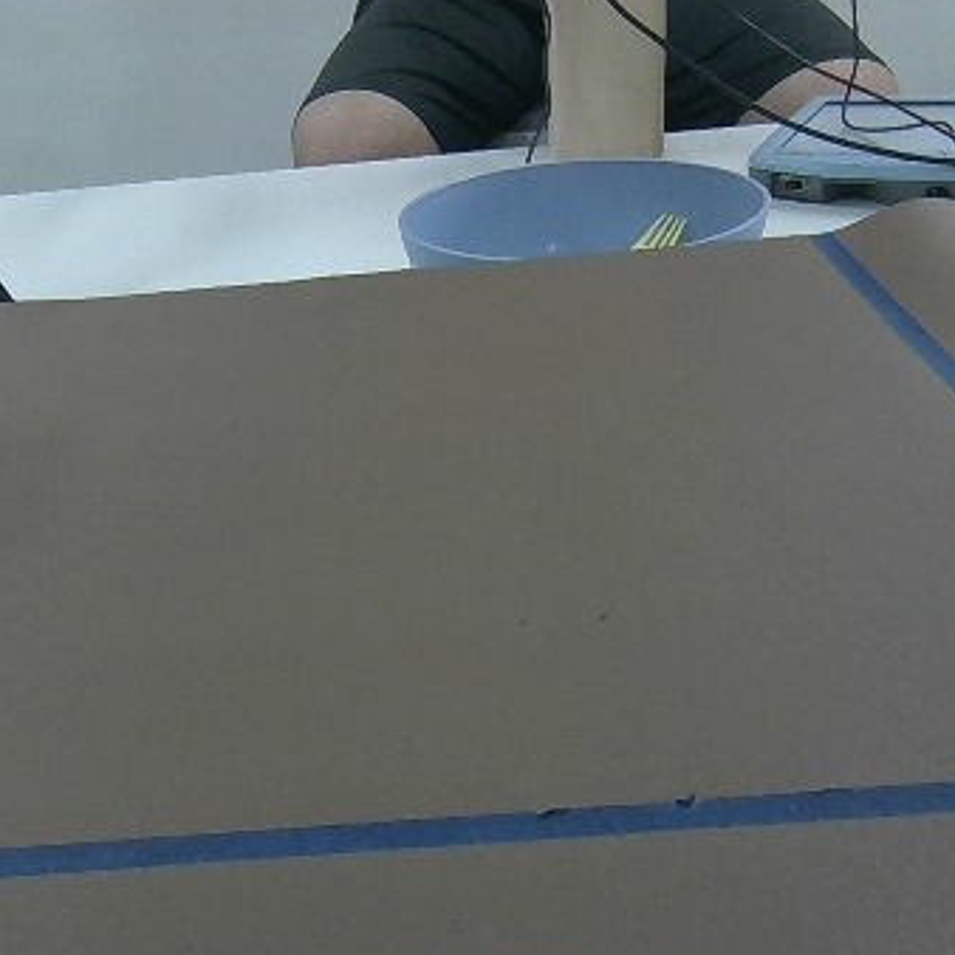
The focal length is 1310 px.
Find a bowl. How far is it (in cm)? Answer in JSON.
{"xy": [549, 210], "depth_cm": 77.8}
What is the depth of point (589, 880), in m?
0.274
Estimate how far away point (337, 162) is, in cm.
125.8
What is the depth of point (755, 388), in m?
0.474
